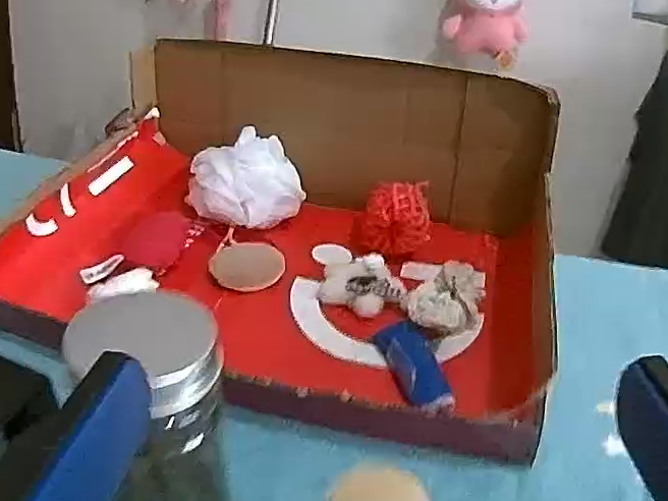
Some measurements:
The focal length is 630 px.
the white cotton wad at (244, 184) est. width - 85 millimeters.
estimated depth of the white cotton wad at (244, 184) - 482 millimeters.
